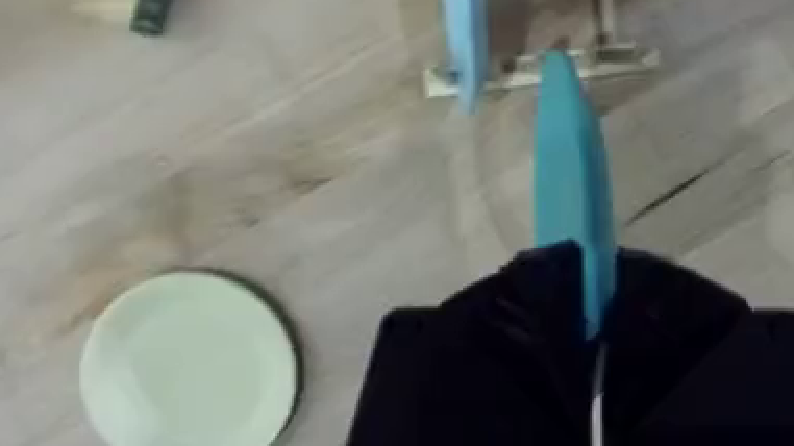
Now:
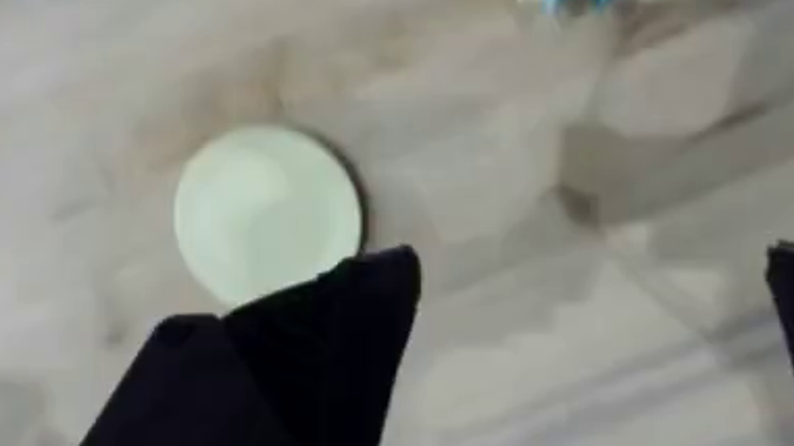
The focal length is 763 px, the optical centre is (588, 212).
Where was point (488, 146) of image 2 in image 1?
[421, 257]
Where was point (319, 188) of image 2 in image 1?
[243, 328]
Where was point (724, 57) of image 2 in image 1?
[651, 132]
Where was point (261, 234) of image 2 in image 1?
[184, 387]
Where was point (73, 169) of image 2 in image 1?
out of view
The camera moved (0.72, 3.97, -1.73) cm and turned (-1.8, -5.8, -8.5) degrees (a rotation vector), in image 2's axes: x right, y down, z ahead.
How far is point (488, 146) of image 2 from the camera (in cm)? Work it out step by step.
In image 1: (421, 257)
Lens distortion: small
With the camera's turn undone = (421, 257) rotated by (1.8, 5.8, 8.5) degrees = (497, 213)
Shift in y = 213 - 146 = 67 px
Pixels from centre = 213 - 212 = 1 px
Depth = (focal length * move down - pixels from centre * move ahead) / shift = (763 * 3.97 - 1 * (-1.73)) / 67 = (3029.11 - (-1.73)) / 67 = 3030.84 / 67 = 45.2 cm
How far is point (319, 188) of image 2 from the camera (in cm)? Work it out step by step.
In image 1: (243, 328)
Lens distortion: small
With the camera's turn undone = (243, 328) rotated by (1.8, 5.8, 8.5) degrees = (322, 255)
Shift in y = 255 - 188 = 67 px
Pixels from centre = 255 - 212 = 43 px
Depth = (focal length * move down - pixels from centre * move ahead) / shift = (763 * 3.97 - 43 * (-1.73)) / 67 = (3029.11 - (-74.39)) / 67 = 3103.5 / 67 = 46.3 cm
